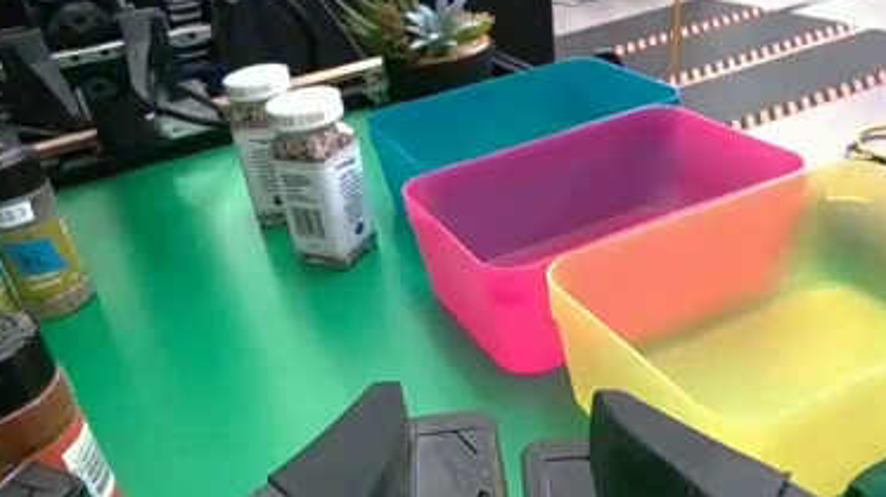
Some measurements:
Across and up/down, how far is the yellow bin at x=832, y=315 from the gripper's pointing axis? The gripper should go 190 millimetres right and 92 millimetres down.
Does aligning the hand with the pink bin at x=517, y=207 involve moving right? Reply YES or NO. YES.
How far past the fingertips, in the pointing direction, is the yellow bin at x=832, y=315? Something like 258 millimetres.
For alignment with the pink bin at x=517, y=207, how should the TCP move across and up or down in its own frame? The in-plane displacement from the gripper axis to the pink bin at x=517, y=207 amounts to 42 millimetres right and 63 millimetres down.
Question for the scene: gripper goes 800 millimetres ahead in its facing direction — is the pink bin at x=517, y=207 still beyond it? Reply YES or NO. NO.
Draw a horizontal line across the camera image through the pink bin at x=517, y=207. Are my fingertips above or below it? The fingertips appear below the pink bin at x=517, y=207 in the camera image.
